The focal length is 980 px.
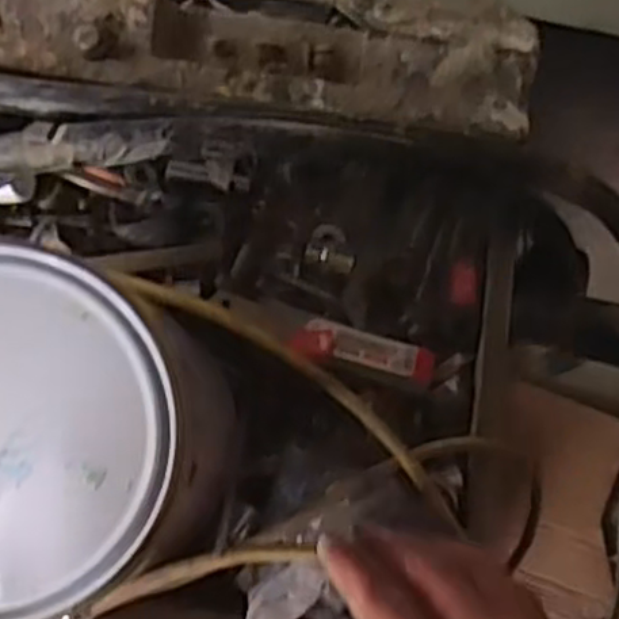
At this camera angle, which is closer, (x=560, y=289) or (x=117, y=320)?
(x=117, y=320)

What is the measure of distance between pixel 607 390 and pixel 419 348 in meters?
0.989

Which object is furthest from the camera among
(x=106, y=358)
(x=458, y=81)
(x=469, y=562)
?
(x=458, y=81)

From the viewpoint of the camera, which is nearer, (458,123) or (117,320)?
(117,320)

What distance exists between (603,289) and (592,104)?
296 millimetres

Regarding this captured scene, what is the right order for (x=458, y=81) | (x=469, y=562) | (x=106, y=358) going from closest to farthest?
(x=106, y=358)
(x=469, y=562)
(x=458, y=81)

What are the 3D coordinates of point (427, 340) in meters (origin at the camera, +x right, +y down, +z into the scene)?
(0.069, 0.019, 0.569)

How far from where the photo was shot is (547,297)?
63.9 centimetres

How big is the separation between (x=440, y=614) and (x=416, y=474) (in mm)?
96

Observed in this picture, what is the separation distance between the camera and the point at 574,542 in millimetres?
1383

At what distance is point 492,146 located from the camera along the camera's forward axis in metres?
0.553

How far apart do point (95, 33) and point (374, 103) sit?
161mm

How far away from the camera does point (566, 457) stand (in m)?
1.389

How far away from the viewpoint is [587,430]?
1393mm

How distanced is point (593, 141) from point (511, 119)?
1.071 m

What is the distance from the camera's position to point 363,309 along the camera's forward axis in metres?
0.571

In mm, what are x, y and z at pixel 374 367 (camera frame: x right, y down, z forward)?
(37, 34, 557)

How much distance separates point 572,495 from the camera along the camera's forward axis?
139.8 centimetres

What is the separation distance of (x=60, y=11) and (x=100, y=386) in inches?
10.62

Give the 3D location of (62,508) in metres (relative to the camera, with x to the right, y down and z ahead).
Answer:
(-0.098, 0.080, 0.384)

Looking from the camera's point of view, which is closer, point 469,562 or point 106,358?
point 106,358

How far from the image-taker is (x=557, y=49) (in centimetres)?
150.3

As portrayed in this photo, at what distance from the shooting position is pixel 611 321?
27.29 inches
